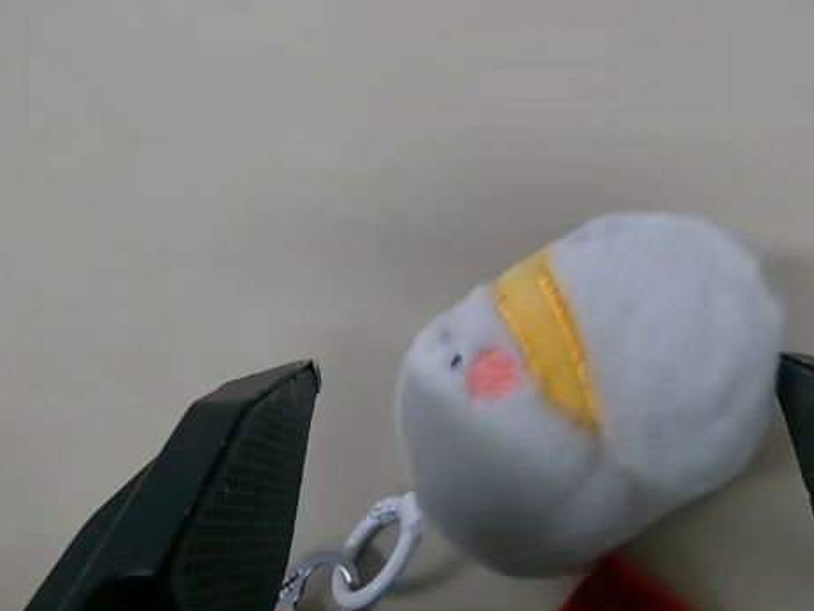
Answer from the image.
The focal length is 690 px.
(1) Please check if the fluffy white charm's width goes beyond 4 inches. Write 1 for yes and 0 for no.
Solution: 0
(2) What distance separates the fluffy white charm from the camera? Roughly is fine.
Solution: 4 inches
